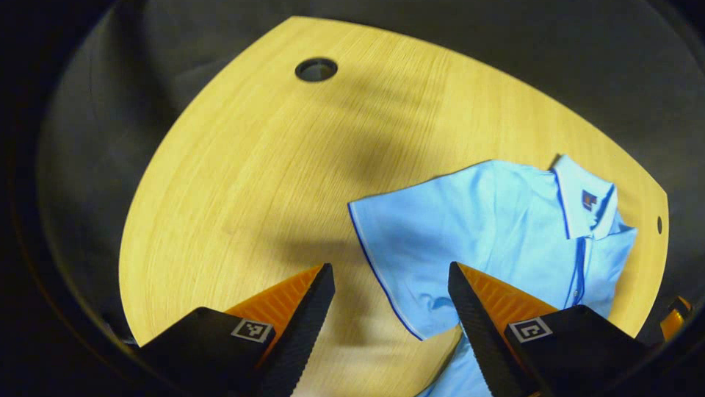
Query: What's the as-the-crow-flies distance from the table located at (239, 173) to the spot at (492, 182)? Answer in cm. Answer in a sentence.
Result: The estimated distance from the spot at (492, 182) to the table located at (239, 173) is 27.4 centimeters.
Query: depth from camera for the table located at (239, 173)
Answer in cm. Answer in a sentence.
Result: Seen from the camera, the table located at (239, 173) lies at a depth of 22.7 centimeters.
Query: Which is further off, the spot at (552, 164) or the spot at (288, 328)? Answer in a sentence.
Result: Between the spot at (288, 328) and the spot at (552, 164), the one that lies farther from the camera is the spot at (552, 164).
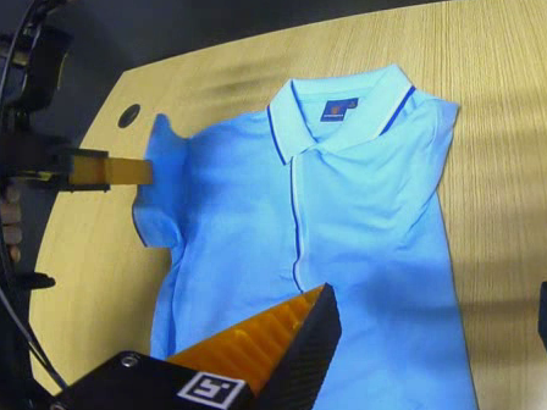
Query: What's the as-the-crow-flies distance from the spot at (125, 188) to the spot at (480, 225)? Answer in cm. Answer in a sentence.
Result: The estimated distance from the spot at (480, 225) to the spot at (125, 188) is 47.2 centimeters.
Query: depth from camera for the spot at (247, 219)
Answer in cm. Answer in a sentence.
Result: Seen from the camera, the spot at (247, 219) lies at a depth of 40.8 centimeters.
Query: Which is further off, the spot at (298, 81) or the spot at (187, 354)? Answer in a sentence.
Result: Between the spot at (187, 354) and the spot at (298, 81), the one that lies farther from the camera is the spot at (298, 81).
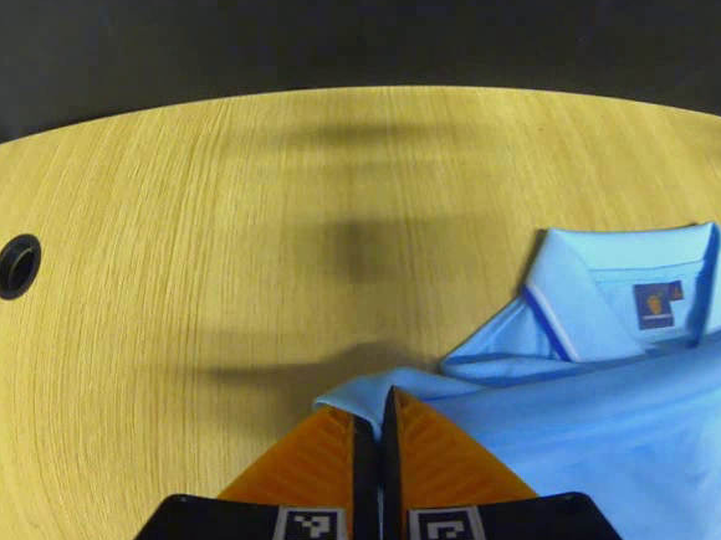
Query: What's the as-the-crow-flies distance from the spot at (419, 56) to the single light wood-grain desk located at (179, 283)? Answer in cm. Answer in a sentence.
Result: The estimated distance from the single light wood-grain desk located at (179, 283) to the spot at (419, 56) is 23.6 centimeters.
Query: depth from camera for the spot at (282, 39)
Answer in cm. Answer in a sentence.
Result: Seen from the camera, the spot at (282, 39) lies at a depth of 21.4 centimeters.
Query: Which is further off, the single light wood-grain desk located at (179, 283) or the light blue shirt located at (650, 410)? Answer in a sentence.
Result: Between the light blue shirt located at (650, 410) and the single light wood-grain desk located at (179, 283), the one that lies farther from the camera is the single light wood-grain desk.
